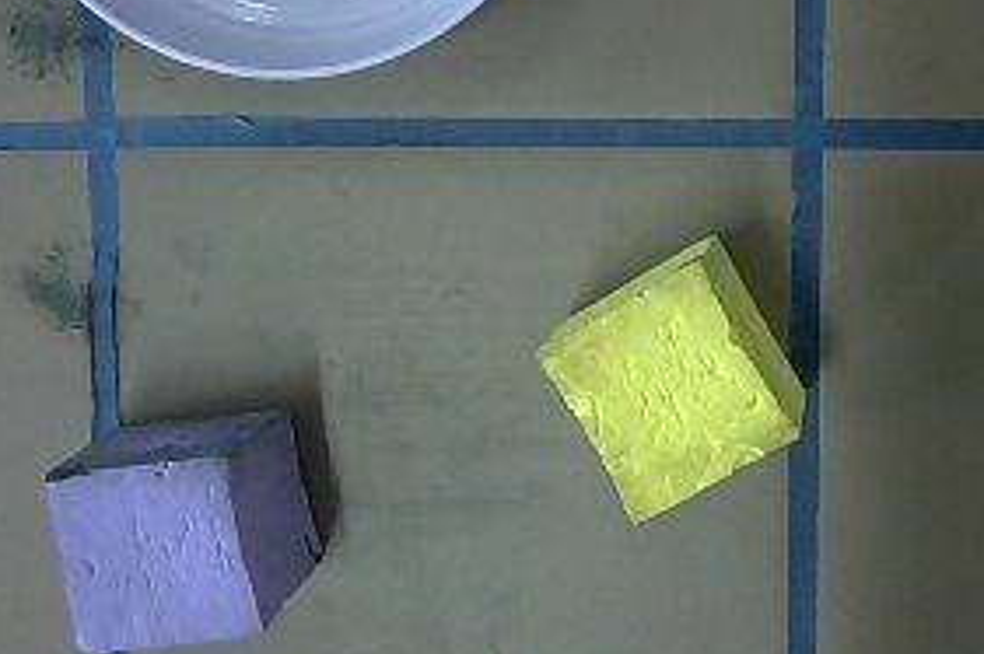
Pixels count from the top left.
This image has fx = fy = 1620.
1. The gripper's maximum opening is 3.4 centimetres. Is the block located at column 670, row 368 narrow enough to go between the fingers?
No.
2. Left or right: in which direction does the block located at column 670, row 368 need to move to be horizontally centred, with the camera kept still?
left
